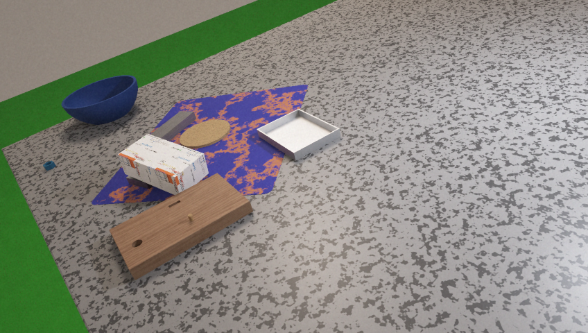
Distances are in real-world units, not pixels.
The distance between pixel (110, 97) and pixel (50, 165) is 9.8 inches.
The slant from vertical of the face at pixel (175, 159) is 80 degrees.
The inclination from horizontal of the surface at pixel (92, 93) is 69 degrees.
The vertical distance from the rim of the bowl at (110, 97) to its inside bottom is 1.8 inches.
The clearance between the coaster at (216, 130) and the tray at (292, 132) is 2.4 inches.
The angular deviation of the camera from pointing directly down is 58 degrees.
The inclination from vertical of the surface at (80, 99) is 20 degrees.
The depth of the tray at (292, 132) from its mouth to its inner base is 0.4 inches.
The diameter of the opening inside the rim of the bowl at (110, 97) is 5.5 inches.
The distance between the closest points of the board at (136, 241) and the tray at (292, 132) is 3.9 inches.
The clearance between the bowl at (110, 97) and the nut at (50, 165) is 4.5 inches.
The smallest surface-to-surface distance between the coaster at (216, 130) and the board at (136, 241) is 4.6 inches.
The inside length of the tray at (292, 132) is 4.1 inches.
